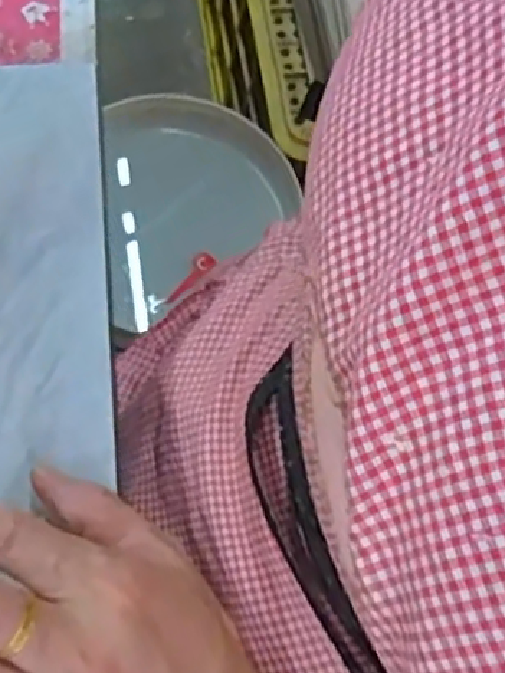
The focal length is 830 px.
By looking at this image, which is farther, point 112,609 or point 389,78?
point 112,609

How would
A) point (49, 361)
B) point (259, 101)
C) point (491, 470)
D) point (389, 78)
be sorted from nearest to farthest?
point (491, 470)
point (389, 78)
point (49, 361)
point (259, 101)

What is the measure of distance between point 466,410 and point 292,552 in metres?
0.18

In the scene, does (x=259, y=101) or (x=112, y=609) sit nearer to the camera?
(x=112, y=609)

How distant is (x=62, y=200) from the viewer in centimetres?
41.8

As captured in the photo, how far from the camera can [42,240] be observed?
0.41 m

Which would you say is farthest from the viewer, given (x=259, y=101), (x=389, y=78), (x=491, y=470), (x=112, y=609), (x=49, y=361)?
(x=259, y=101)

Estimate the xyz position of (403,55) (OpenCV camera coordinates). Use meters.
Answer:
(0.041, -0.078, 0.225)

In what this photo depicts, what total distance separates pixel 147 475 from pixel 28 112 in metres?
0.20

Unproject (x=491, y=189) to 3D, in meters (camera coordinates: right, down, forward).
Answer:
(0.052, -0.033, 0.187)

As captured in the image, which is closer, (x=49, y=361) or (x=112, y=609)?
(x=112, y=609)

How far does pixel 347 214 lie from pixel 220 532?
0.20 m

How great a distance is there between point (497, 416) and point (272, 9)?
2.837 feet

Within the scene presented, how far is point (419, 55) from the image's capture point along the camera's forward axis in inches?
8.65

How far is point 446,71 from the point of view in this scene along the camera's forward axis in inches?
8.29

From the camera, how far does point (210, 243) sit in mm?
1306

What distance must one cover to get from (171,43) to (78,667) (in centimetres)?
113.1

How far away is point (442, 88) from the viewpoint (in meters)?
0.21

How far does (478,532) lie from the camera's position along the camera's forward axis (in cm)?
18.8

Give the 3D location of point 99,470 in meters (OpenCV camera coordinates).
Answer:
(-0.069, 0.058, 0.378)

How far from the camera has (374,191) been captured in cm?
22.2

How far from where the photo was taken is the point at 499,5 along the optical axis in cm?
20.1

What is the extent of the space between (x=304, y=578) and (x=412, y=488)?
0.16m
